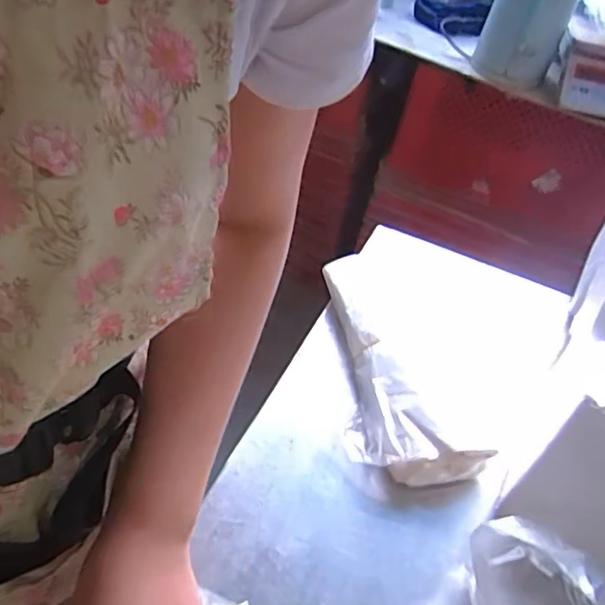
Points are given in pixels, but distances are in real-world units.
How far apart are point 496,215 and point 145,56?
1135 millimetres

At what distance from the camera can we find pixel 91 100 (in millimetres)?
160

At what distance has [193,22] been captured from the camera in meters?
0.169

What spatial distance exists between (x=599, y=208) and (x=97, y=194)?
1099mm

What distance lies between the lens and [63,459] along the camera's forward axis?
1.132 feet

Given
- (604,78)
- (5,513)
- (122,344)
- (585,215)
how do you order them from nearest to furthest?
1. (122,344)
2. (5,513)
3. (604,78)
4. (585,215)

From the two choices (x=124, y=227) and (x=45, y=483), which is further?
(x=45, y=483)

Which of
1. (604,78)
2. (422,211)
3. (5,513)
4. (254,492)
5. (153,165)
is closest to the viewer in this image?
(153,165)

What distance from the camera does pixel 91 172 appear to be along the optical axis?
171 mm

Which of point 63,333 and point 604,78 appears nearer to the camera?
point 63,333

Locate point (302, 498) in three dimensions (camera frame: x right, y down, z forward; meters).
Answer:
(0.000, 0.155, 0.475)

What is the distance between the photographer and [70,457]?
0.350 meters

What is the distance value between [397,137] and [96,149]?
3.883ft

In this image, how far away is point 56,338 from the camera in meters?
0.207

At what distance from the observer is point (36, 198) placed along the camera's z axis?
16.3cm

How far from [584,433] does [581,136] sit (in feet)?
2.874

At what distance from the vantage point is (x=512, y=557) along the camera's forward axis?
14.21 inches

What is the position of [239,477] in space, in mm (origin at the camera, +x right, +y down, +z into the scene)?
(-51, 141, 482)

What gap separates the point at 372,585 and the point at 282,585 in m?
0.064

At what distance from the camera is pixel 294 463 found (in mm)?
498

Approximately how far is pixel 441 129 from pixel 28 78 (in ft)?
3.865

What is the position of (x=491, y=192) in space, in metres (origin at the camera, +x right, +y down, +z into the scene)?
(0.381, -0.223, 1.212)

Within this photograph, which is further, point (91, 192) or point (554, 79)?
point (554, 79)
